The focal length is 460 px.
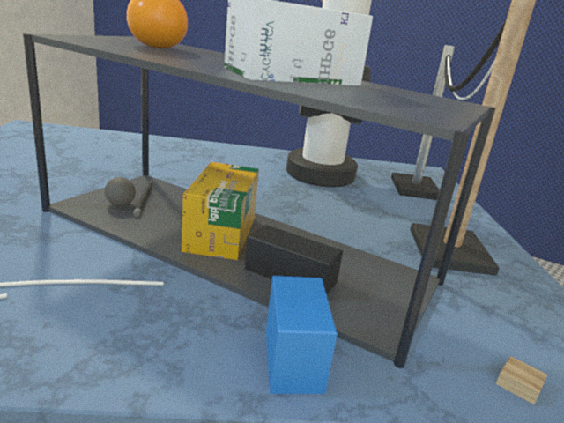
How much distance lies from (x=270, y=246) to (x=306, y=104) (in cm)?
17.3

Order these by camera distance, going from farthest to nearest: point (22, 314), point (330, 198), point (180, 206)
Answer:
point (330, 198)
point (180, 206)
point (22, 314)

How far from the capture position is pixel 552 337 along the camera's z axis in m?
0.48

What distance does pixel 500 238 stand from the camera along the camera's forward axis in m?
0.70

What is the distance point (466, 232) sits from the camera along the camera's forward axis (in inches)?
26.53

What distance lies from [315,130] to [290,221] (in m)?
0.22

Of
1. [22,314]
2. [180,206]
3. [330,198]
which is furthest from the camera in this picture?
[330,198]

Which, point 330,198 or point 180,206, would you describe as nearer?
point 180,206

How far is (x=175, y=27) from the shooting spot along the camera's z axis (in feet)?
1.78

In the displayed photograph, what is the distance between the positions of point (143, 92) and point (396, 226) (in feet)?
1.43

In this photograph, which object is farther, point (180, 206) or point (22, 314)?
point (180, 206)

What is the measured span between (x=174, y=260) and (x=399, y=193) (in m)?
0.46

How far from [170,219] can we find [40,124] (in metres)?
0.19

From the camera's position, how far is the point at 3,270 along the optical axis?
0.49 metres

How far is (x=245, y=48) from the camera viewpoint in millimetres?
428

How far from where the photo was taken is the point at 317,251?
0.49 metres

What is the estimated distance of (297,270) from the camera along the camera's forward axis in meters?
0.49

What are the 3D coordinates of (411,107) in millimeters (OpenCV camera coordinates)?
(116, -92, 399)

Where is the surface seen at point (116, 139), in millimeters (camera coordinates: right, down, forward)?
(-331, -144, 940)

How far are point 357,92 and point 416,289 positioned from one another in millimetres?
199

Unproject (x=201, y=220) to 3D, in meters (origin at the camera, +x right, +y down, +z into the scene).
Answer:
(-0.091, 0.011, 0.527)

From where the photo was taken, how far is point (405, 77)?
2.73m
